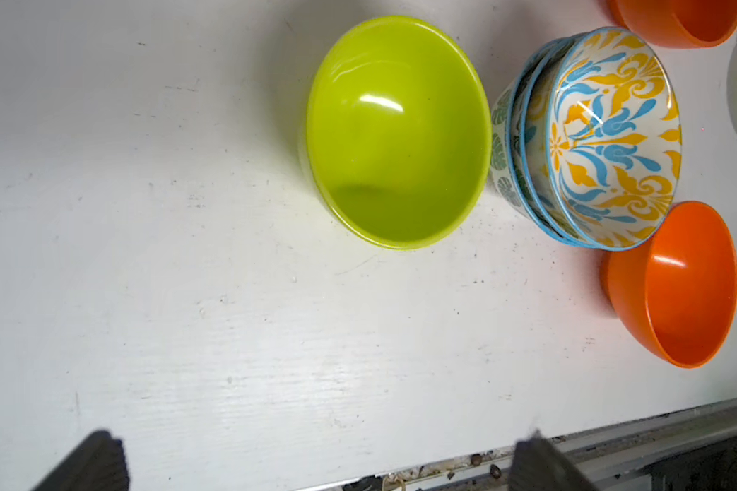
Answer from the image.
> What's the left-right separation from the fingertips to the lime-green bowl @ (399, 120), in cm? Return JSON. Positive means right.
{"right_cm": 4.5}
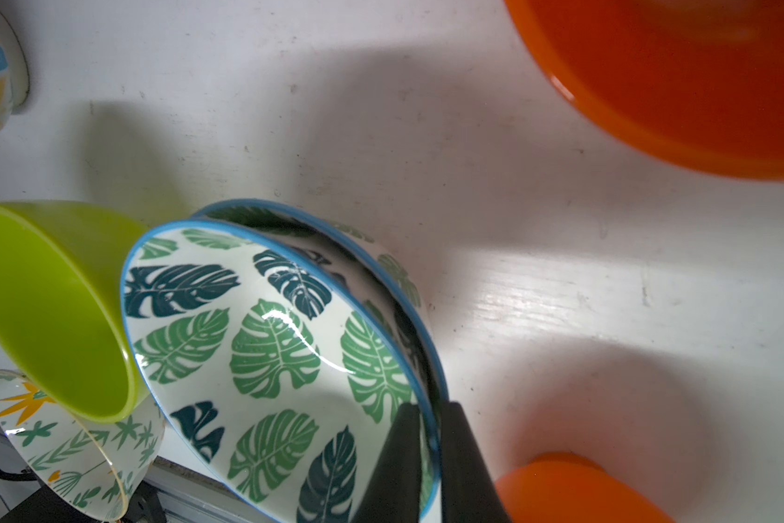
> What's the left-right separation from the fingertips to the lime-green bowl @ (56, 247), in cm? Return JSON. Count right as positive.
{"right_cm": -15.2}
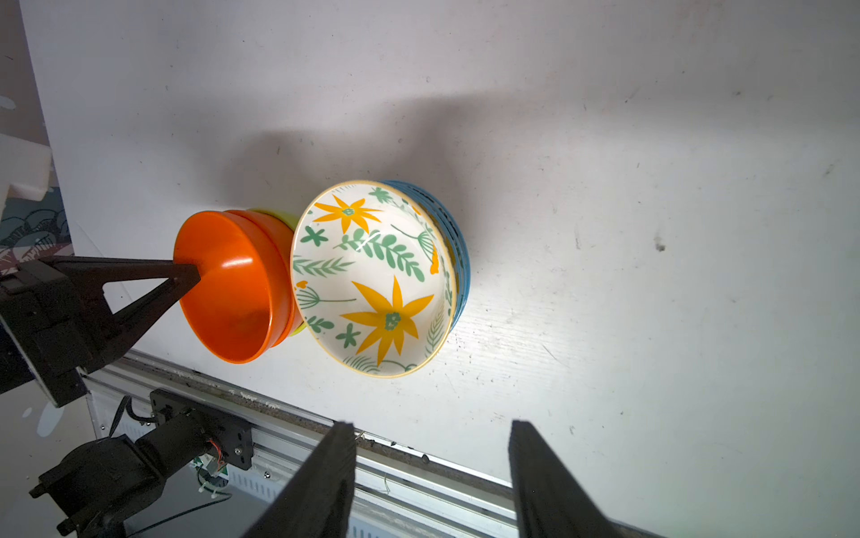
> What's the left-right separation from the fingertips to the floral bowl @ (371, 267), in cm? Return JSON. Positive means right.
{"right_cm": -4.8}
